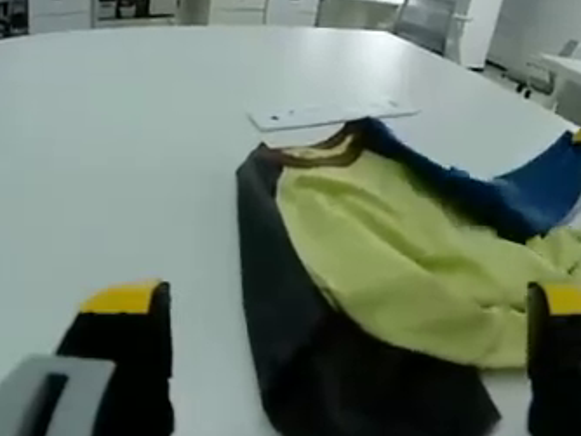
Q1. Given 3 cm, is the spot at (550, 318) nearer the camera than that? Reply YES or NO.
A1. NO.

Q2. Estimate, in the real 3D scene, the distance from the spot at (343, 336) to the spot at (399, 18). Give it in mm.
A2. 3058 mm.

